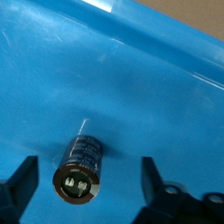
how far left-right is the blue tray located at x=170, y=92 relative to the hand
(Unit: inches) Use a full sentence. Seen from the wrist camera, the blue tray located at x=170, y=92 is offset from the fingertips by 2.4 inches to the right.
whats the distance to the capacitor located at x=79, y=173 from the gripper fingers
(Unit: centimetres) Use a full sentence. The capacitor located at x=79, y=173 is located 2.8 centimetres from the end effector's fingertips.
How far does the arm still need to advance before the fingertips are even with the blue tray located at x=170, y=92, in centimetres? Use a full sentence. In the pointing direction, the distance still to close between the jaws and the blue tray located at x=170, y=92 is 0.7 centimetres.
